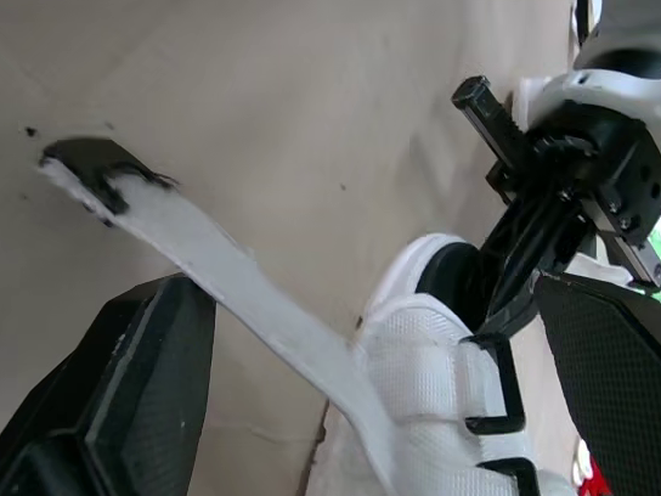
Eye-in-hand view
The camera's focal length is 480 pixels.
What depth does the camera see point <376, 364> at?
Roughly 0.154 m.
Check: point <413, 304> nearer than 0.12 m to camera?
No.
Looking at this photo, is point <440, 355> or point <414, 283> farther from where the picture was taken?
Point <414, 283>.
